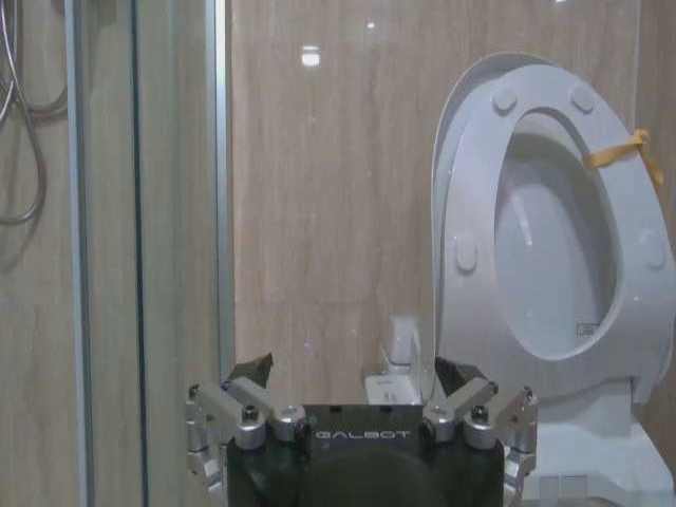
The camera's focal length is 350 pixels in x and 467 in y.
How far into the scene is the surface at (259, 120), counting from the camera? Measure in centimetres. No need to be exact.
~85 centimetres
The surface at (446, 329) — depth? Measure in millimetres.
~523 millimetres
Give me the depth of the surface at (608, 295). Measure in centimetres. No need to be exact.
~58 centimetres
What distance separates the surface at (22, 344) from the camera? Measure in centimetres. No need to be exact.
~81 centimetres
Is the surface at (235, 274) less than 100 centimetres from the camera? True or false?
True
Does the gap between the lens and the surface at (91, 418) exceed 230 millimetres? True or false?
True
